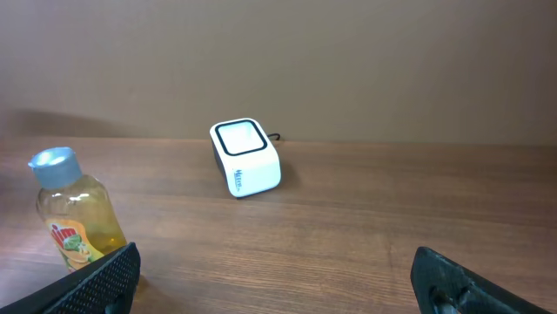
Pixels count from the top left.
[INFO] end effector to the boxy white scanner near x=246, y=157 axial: 12.9 in
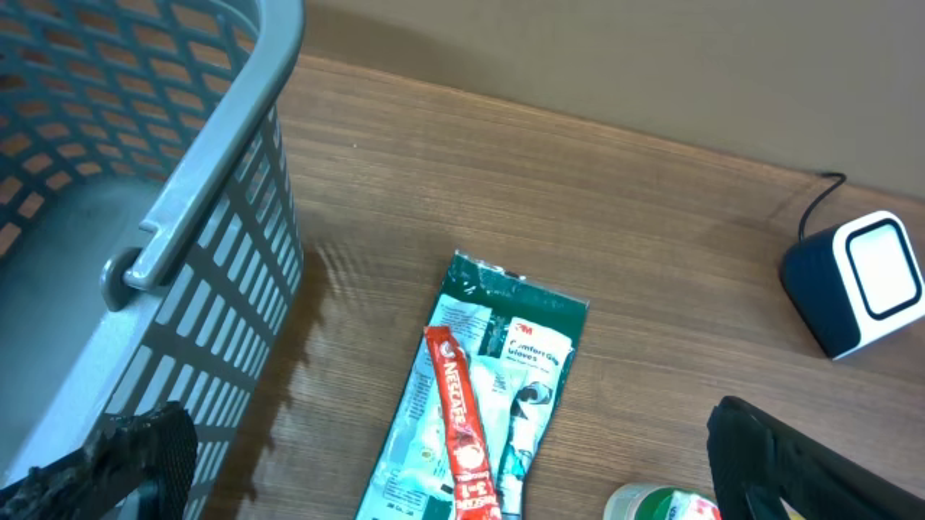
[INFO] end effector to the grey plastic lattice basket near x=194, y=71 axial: 10.1 in
